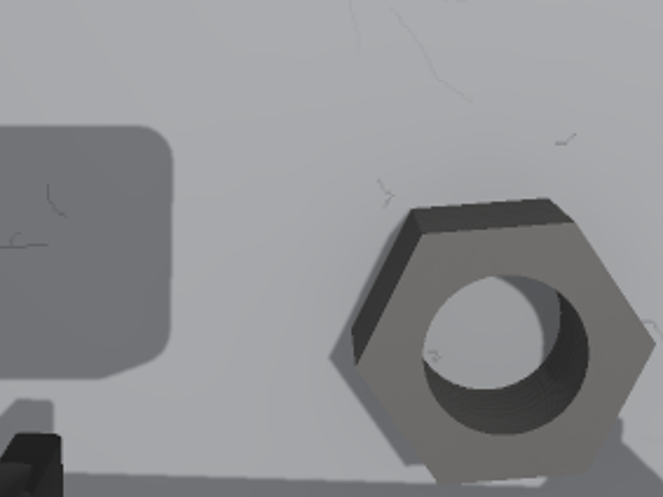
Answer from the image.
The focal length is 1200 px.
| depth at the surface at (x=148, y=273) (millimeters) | 195 |
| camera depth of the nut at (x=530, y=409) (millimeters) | 188 |
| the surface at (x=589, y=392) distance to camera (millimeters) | 179 |
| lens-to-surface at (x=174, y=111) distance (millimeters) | 190 |
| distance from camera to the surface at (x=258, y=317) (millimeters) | 197 |
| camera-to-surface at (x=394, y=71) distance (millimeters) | 189 |
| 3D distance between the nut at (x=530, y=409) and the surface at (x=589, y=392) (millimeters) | 12 |
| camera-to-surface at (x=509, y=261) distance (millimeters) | 175 |
